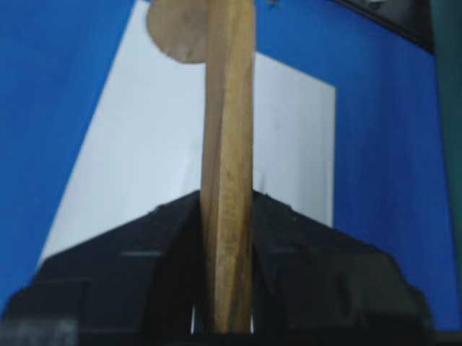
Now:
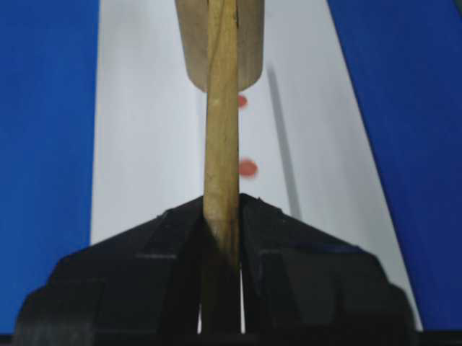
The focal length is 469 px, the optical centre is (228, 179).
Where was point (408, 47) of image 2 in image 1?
[394, 189]
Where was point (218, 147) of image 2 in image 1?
moved
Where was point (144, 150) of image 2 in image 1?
[110, 216]
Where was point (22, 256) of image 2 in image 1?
out of view
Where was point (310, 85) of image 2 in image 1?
[295, 198]
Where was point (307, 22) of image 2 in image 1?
[311, 131]
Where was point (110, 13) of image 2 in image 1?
[124, 50]
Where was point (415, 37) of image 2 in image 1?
[402, 181]
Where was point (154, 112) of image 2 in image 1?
[134, 177]
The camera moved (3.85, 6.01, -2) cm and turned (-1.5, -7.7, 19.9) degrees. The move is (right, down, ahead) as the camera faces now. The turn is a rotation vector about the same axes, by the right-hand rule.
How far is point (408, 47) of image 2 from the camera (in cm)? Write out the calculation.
Same point in image 1: (394, 189)
Lens distortion: small
Without the rotation = (394, 189) rotated by (1.5, 7.7, -19.9) degrees = (459, 105)
Disparity in y = 105 - 47 = 58 px
Pixels from centre = 105 - 179 = -74 px
Depth = (focal length * move down - pixels from centre * move ahead) / disparity = (469 * 6.01 - (-74) * (-2)) / 58 = (2818.69 - 148) / 58 = 2670.69 / 58 = 46.0 cm
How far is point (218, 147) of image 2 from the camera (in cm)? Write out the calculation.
Same point in image 1: it moved, so can't triangulate
Depth by eye ≈ 14.0 cm
